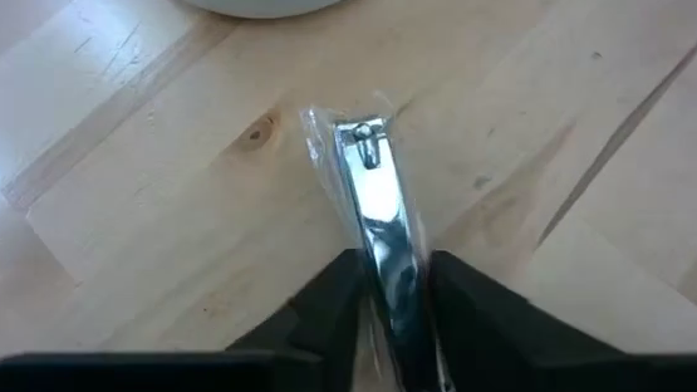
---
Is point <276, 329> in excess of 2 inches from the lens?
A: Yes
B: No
A
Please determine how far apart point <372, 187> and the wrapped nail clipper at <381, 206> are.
0.2 inches.
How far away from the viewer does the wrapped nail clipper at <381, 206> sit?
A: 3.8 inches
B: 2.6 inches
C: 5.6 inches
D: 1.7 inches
A
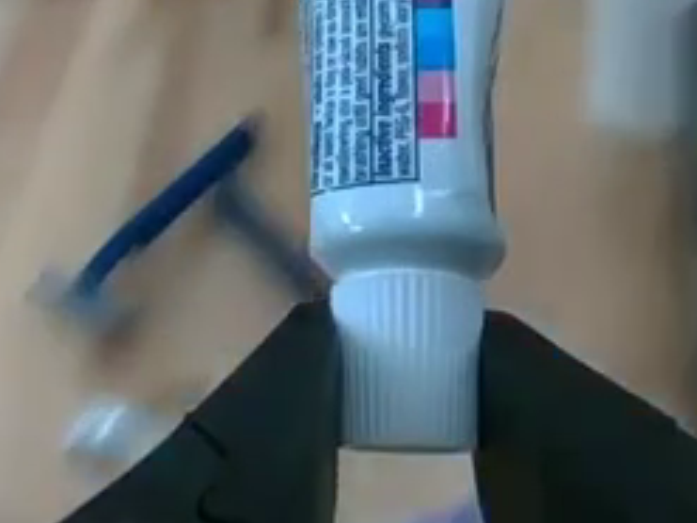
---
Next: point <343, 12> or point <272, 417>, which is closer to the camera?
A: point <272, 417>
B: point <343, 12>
A
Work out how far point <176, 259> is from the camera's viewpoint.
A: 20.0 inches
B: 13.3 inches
B
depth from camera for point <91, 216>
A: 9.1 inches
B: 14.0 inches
B
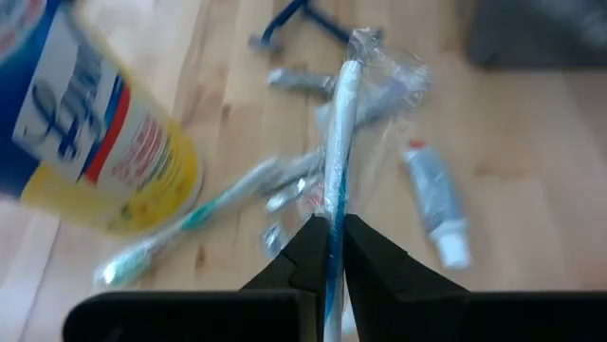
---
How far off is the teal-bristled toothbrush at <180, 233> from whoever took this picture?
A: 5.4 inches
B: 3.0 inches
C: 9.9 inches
C
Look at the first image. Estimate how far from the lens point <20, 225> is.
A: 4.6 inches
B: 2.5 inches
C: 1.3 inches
A
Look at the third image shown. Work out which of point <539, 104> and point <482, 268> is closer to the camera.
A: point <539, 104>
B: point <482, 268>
B
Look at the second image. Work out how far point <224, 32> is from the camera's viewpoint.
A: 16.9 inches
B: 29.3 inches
A
